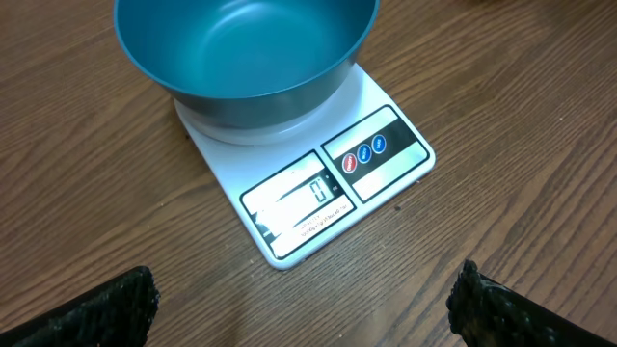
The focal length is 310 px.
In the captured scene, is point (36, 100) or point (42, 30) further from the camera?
point (42, 30)

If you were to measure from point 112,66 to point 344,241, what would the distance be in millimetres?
284

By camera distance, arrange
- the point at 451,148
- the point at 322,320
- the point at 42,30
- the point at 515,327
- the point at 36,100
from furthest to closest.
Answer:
the point at 42,30 → the point at 36,100 → the point at 451,148 → the point at 322,320 → the point at 515,327

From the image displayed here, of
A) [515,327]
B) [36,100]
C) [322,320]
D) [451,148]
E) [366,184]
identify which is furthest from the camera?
[36,100]

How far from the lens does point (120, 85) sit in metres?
0.301

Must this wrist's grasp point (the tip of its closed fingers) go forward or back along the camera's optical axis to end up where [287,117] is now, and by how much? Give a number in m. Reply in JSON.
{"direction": "forward", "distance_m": 0.112}

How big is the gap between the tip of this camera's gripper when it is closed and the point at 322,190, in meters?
0.139

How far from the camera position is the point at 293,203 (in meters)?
0.229

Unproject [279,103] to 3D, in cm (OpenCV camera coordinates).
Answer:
(-1.7, -4.0, 17.8)

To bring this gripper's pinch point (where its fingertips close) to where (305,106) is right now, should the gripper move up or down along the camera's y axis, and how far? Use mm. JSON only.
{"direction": "up", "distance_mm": 77}

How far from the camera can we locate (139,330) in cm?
8.8

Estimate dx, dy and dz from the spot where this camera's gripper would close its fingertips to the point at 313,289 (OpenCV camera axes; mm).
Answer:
(4, 48, 127)

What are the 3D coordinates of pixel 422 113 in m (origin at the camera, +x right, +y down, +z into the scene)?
(0.100, -0.054, 0.277)

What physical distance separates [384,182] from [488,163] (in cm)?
9.4

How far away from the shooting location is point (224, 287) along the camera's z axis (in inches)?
8.86

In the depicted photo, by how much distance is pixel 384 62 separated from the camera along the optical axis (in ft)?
0.985

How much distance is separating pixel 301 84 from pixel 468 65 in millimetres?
211

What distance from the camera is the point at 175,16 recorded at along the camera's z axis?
0.796 ft

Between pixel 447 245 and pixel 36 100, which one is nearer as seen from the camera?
pixel 447 245

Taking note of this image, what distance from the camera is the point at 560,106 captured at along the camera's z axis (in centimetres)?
27.5

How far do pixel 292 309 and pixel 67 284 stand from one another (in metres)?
0.168

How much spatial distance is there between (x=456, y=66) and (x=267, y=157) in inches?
7.93

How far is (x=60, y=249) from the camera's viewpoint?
0.786 feet

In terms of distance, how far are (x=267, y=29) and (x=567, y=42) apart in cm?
29.0

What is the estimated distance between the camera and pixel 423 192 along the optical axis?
24.8 cm

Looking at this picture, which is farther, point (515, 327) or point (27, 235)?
point (27, 235)

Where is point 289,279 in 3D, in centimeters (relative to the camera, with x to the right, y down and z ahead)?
(-1.4, 7.6, 22.6)
